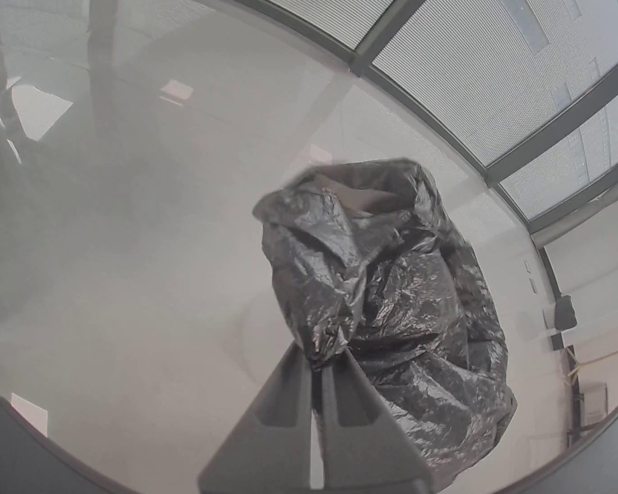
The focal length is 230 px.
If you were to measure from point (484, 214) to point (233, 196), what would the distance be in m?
1.391

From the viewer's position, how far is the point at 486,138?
1293mm

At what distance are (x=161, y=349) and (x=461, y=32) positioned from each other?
1.612 metres

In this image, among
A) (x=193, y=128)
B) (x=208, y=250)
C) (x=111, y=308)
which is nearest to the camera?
(x=111, y=308)

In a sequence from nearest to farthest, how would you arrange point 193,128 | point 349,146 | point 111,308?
point 111,308 < point 193,128 < point 349,146

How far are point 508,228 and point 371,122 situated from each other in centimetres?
147.9

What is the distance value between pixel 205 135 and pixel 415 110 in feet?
4.228

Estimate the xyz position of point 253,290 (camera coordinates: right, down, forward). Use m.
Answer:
(-0.083, 0.066, 0.346)

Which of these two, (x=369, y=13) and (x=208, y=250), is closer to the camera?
(x=208, y=250)

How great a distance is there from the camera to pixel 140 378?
8.85 inches

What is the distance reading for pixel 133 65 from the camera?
1.129 ft

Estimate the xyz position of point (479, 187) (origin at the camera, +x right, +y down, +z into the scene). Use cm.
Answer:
(118.7, -38.0, 134.2)

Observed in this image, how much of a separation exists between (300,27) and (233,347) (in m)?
1.304

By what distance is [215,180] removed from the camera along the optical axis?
0.375 m

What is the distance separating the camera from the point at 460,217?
90.3 cm

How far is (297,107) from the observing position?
23.05 inches

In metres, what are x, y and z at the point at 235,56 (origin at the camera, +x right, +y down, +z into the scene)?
(-0.227, -0.562, 0.536)

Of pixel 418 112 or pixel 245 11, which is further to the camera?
pixel 418 112

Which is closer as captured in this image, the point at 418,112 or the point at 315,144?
the point at 315,144

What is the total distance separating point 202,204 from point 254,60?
56.0 cm

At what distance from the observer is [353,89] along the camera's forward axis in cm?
87.3

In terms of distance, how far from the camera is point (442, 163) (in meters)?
1.073

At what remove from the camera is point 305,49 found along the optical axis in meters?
0.817
